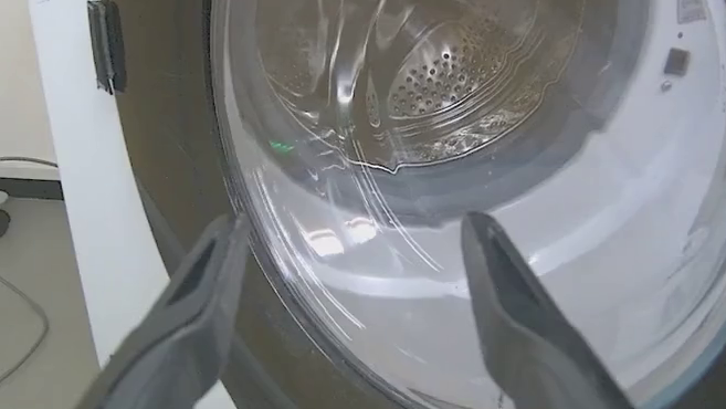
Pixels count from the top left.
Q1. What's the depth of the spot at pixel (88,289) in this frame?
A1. It's about 20.4 in away.

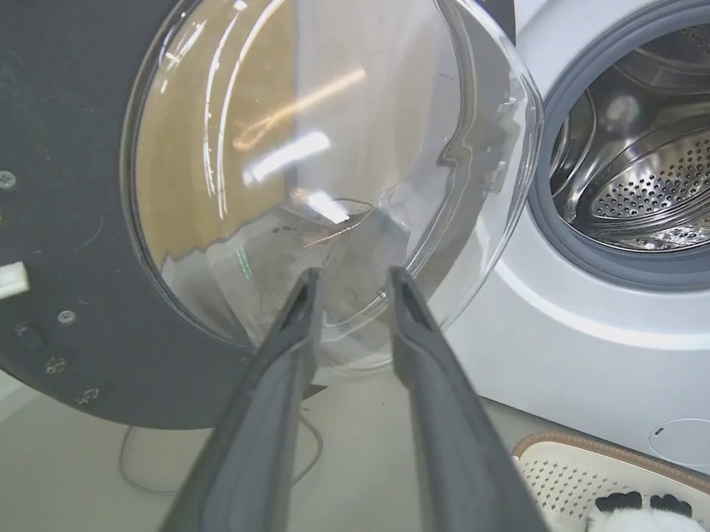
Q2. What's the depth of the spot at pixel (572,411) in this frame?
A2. It's about 23.4 in away.

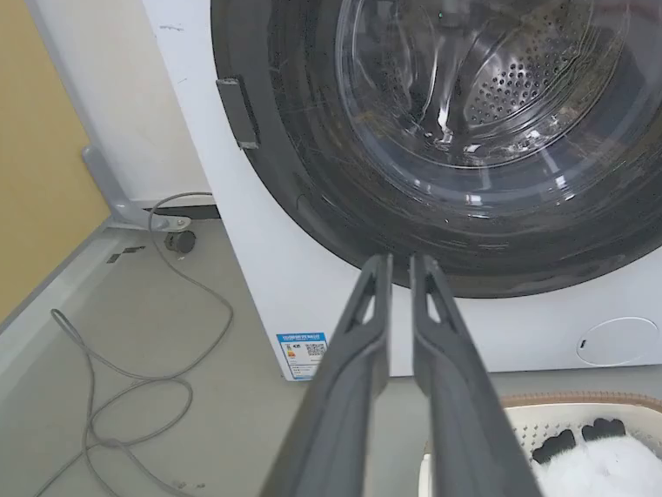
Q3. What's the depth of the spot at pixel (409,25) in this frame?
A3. It's about 15.1 in away.

